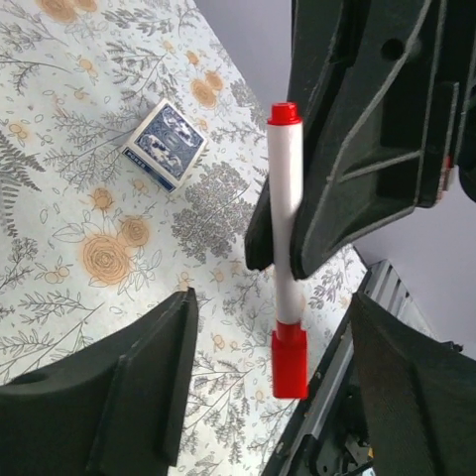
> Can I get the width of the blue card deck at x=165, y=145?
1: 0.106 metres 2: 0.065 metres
2
